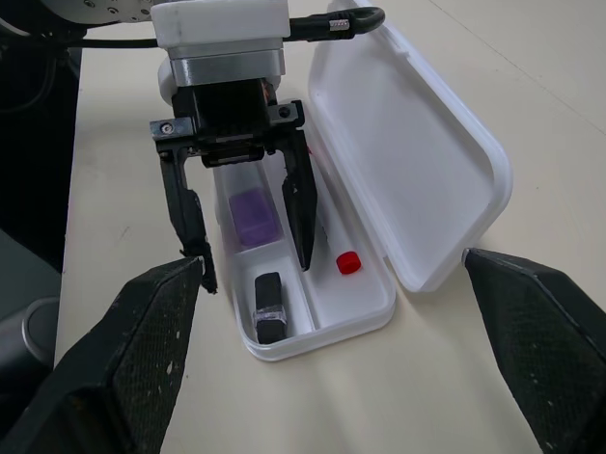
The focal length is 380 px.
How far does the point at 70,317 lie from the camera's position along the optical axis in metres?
0.231

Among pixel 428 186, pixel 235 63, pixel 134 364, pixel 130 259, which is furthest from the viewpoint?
pixel 130 259

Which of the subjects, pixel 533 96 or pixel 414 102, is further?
pixel 533 96

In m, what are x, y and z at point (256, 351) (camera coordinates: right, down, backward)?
(-0.025, 0.067, -0.205)

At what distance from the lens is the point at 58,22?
0.233m

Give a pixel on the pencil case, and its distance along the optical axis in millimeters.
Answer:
(448, 178), 177 millimeters

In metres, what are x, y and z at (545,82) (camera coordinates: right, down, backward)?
(0.210, -0.125, -0.326)

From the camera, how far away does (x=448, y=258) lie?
18.3cm

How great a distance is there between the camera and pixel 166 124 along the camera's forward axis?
0.188m

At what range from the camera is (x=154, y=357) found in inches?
2.74

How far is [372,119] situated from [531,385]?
7.36 inches

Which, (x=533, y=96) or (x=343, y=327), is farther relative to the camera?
(x=533, y=96)

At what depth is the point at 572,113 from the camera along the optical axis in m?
0.301

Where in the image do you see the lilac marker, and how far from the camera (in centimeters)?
[254,216], 24.5 centimeters

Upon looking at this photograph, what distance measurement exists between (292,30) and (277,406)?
0.177 meters

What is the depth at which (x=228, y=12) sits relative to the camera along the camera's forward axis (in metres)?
0.135

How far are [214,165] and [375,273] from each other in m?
0.115

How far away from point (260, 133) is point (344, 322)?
0.361ft

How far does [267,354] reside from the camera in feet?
0.667
